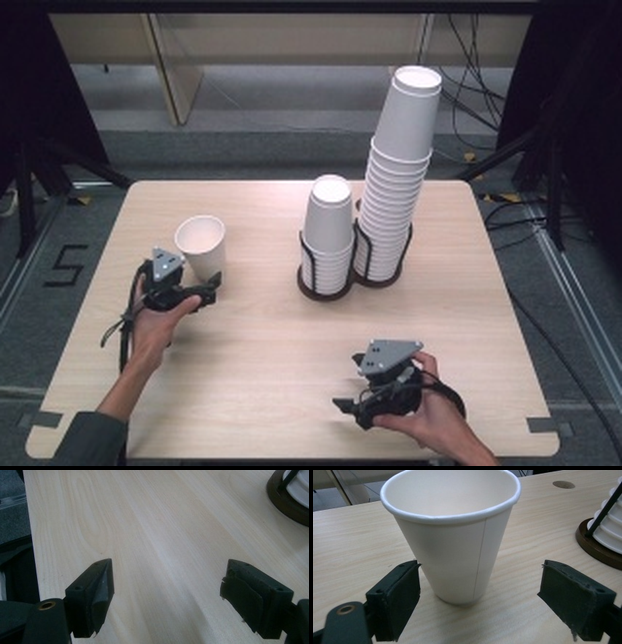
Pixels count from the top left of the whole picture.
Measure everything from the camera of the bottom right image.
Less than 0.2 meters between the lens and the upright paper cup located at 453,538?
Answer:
Yes.
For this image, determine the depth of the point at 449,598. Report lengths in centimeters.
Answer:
14.9 centimeters, roughly.
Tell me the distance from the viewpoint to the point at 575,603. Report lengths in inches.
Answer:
Its depth is about 2.9 inches.
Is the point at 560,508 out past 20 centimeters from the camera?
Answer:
Yes.
